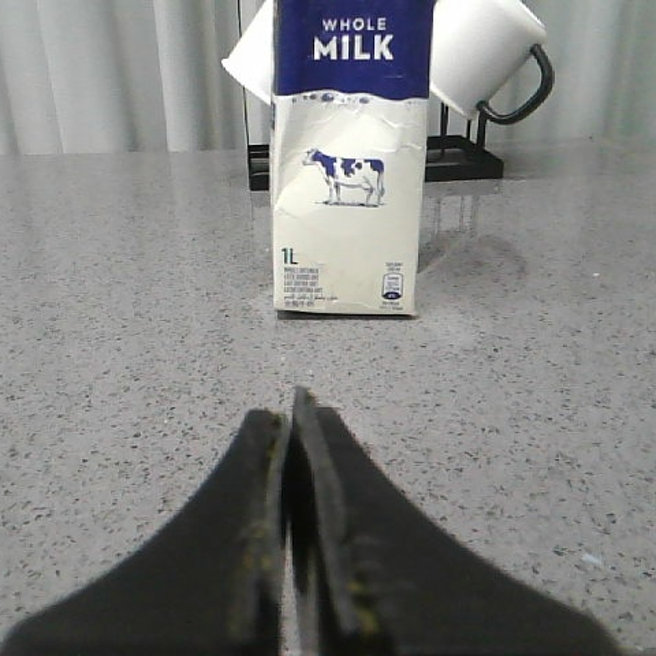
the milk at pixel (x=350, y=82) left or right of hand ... right
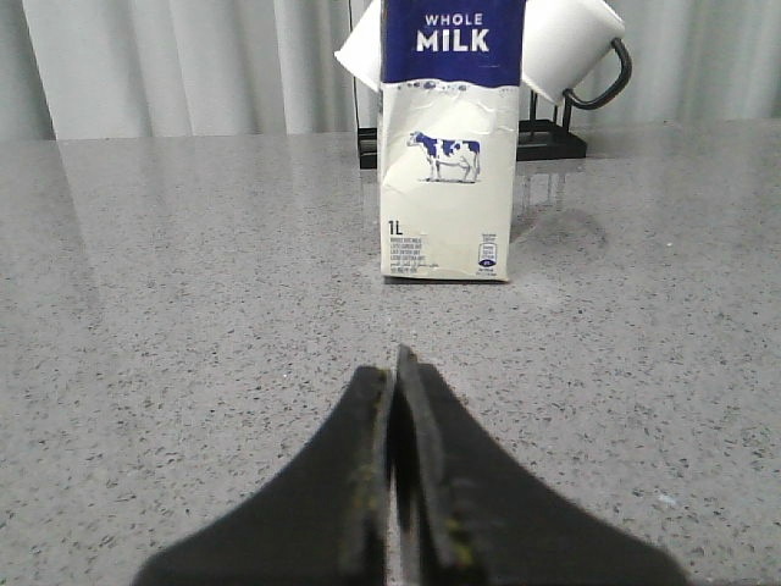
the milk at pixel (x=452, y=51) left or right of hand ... right
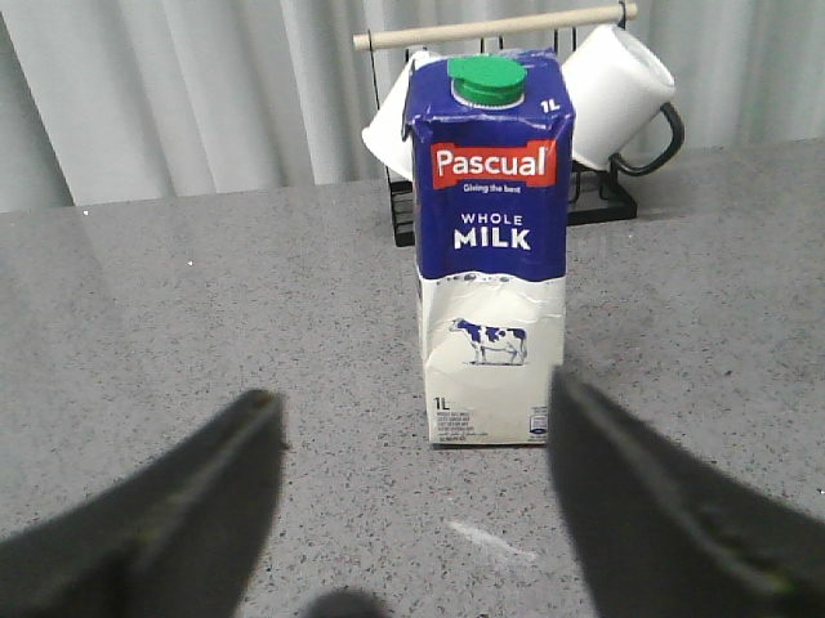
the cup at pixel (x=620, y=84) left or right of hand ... right
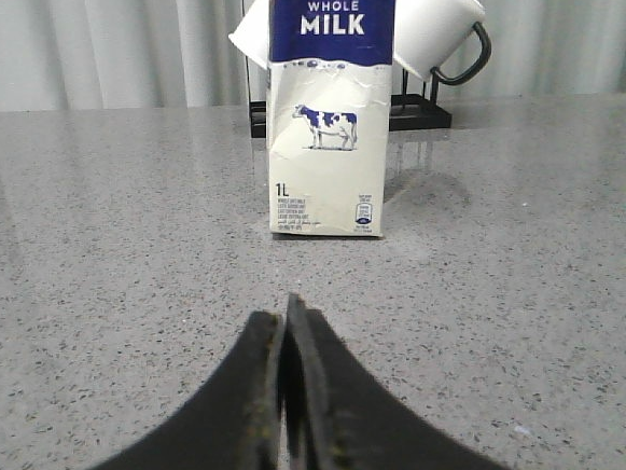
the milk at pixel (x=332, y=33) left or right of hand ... right
